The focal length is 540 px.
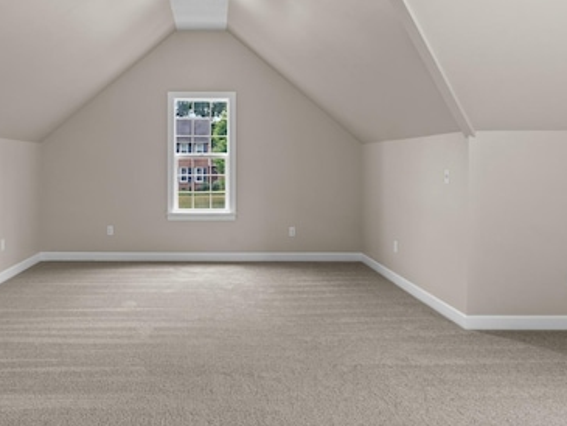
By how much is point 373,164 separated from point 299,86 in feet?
4.38

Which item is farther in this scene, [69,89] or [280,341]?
[69,89]

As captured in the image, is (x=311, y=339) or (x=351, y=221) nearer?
(x=311, y=339)

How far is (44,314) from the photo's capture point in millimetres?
4265

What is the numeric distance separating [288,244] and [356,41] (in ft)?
11.2

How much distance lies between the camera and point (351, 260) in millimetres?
7225

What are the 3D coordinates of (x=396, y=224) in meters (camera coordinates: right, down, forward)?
(1.18, 0.11, 5.96)

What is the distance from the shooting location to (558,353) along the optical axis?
3877mm

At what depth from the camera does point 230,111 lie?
692 centimetres

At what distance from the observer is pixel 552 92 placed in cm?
391

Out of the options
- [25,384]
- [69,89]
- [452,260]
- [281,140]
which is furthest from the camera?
[281,140]

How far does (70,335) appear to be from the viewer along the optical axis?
12.4ft

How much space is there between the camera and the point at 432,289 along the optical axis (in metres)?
5.00

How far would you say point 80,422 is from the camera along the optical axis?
2.51m

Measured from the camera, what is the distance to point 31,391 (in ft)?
9.24

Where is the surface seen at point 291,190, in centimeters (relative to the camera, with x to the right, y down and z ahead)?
(8, -30, 709)

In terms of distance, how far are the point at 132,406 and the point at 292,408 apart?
81cm

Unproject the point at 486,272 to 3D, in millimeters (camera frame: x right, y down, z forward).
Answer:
(1509, 441, 4355)

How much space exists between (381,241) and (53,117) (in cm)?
411

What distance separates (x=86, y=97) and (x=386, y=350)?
4606 mm

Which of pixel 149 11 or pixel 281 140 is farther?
pixel 281 140

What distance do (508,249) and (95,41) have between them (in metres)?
4.02

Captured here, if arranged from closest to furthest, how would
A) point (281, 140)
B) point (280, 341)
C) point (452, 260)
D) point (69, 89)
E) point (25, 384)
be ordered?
point (25, 384), point (280, 341), point (452, 260), point (69, 89), point (281, 140)
